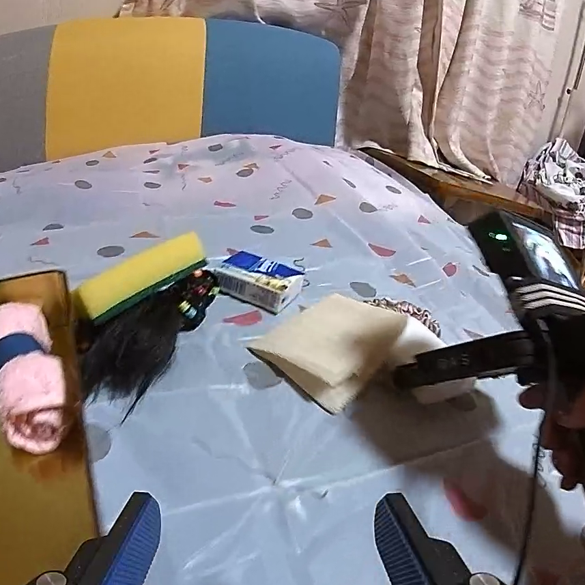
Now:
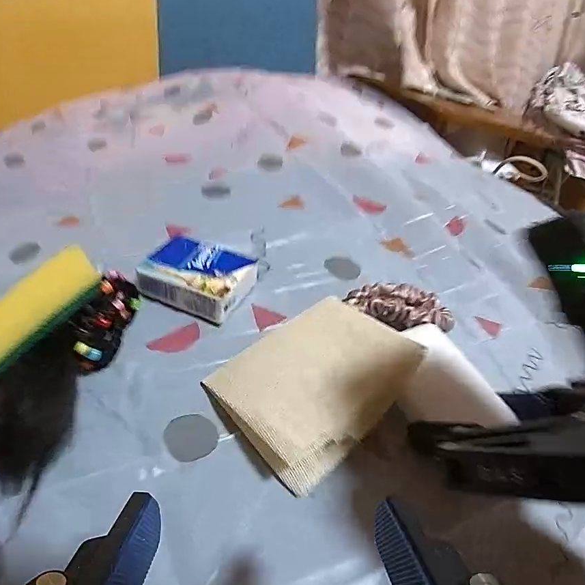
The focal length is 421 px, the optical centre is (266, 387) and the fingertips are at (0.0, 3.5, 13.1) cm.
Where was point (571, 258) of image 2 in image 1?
[492, 231]
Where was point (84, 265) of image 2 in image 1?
[196, 245]
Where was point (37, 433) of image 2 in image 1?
[150, 352]
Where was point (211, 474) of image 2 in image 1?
[276, 396]
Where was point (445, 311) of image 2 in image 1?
[436, 322]
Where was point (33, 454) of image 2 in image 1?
[144, 369]
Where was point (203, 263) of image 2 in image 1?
[265, 269]
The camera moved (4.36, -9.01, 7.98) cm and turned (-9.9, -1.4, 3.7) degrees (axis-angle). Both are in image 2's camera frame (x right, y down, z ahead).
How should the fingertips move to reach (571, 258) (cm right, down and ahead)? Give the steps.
Match in image 1: (492, 231)
Lens distortion: too large to triangulate
Estimated depth ≈ 11.2 cm
Right of the camera ≈ 10.5 cm
Down from the camera ≈ -4.4 cm
From the fingertips = (right, down, depth) - fingertips = (10.5, -4.4, 11.2) - (0.0, 3.5, 13.1) = (10.5, -7.9, -1.9) cm
Between the fingers? no
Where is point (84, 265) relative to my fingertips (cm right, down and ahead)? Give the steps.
Match in image 1: (196, 245)
Lens distortion: too large to triangulate
Estimated depth ≈ 20.5 cm
Right of the camera ≈ -9.8 cm
Down from the camera ≈ -6.6 cm
From the fingertips = (right, down, depth) - fingertips = (-9.8, -6.6, 20.5) - (0.0, 3.5, 13.1) = (-9.8, -10.1, 7.4) cm
Between the fingers? no
